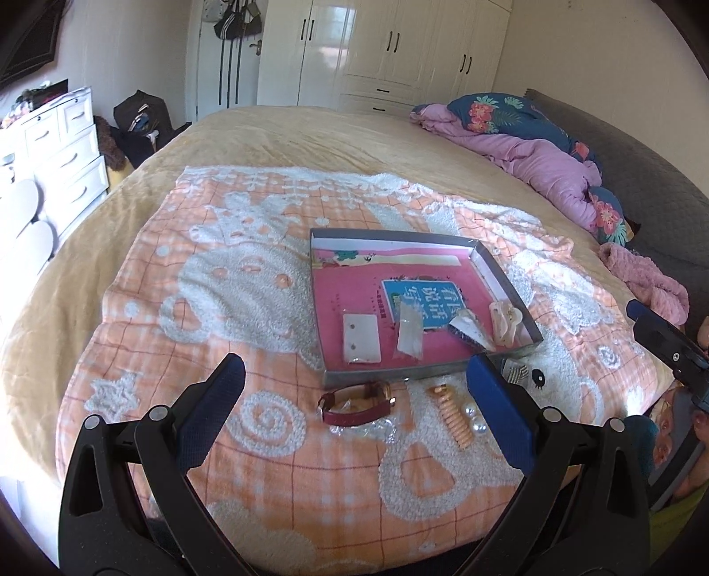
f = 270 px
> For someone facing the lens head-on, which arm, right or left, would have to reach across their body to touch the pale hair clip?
Right
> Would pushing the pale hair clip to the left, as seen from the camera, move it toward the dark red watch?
Yes
